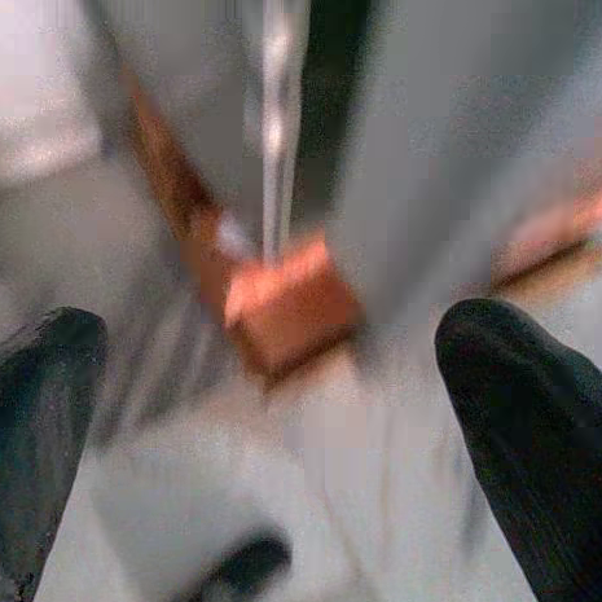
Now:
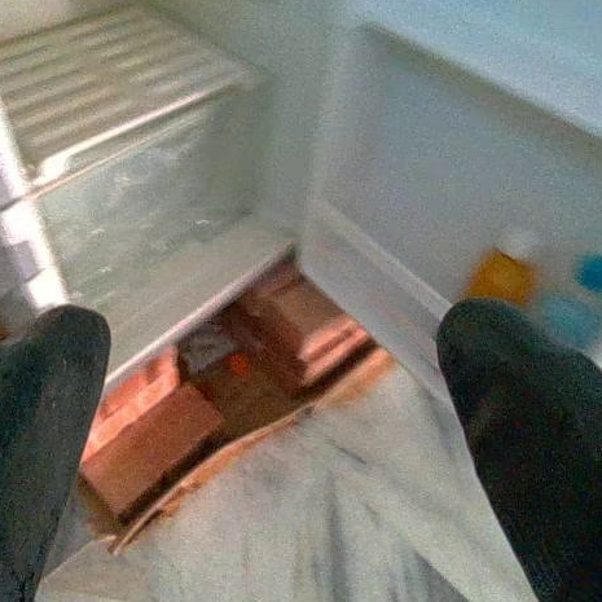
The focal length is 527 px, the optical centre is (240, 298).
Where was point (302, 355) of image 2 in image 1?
[505, 242]
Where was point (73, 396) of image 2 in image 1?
on the gripper
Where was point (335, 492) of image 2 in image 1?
hidden
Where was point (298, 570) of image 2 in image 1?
[436, 461]
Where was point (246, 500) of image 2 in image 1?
[394, 380]
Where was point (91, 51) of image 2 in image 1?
out of view
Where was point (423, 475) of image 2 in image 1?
out of view
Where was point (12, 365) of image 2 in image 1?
on the gripper
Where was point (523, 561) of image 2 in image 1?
on the gripper
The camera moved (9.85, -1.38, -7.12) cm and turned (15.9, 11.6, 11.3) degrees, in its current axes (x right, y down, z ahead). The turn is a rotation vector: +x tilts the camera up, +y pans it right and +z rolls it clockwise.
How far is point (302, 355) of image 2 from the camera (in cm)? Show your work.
In image 1: (505, 242)
Lens distortion: small
Without the rotation = (505, 242) rotated by (-15.9, -11.6, -11.3) degrees = (381, 350)
Parallax in x = 381 − 302 = 79 px
Pixels from centre = 381 − 240 = 141 px
Depth = (focal length × move right − pixels from centre × move ahead) / parallax = (527 × 9.85 − 141 × (-7.12)) / 79 = (5190.95 − (-1003.92)) / 79 = 6194.87 / 79 = 78.4 cm
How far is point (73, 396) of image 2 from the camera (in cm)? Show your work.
In image 1: it moves with the camera, so can't triangulate
Depth ≈ 8.3 cm
